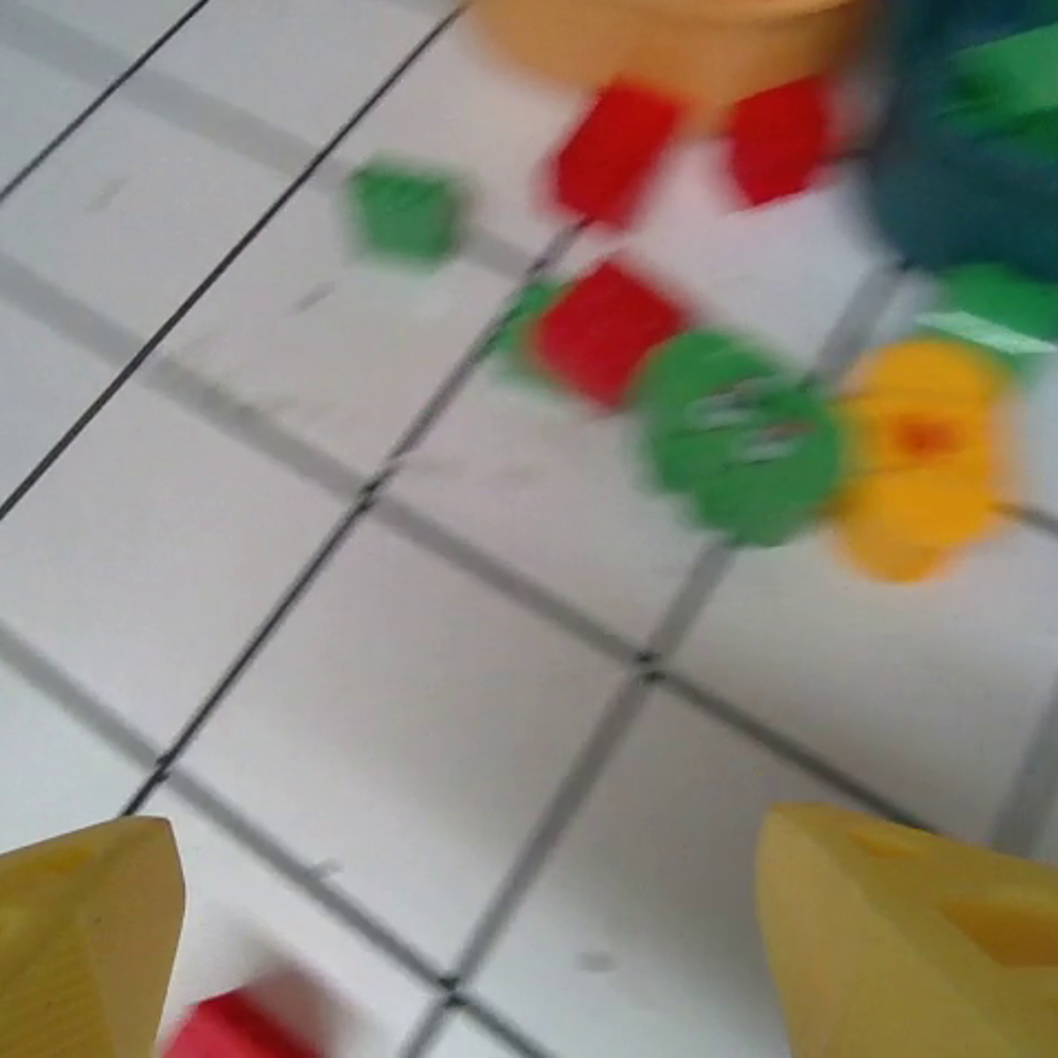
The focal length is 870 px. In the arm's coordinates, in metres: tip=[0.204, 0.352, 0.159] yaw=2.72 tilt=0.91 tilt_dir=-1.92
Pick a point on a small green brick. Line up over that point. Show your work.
Small green brick: pixel (408, 210)
Going straight down, the gripper lands at: (510, 912)
Error right in the image ≈ -0.023 m
Error up in the image ≈ 0.207 m
Image right, in the arm's axes = (cos(yaw), sin(yaw)) = (cos(2.72), sin(2.72)) = (-0.912, 0.409)
Image up, in the arm's axes = (-sin(yaw), cos(yaw)) = (-0.409, -0.912)
Move = error right × image right + error up × image up = -0.023 × (-0.912, 0.409) + 0.207 × (-0.409, -0.912) = (-0.064, -0.198) m
Target = tip + move = (0.204, 0.352) + (-0.064, -0.198) = (0.140, 0.154) m
Distance to move = √((-0.064)² + (-0.198)²) = 0.208 m
Lined up to begin with (within 0.02 m)? 0.208 ≥ 0.02, so no
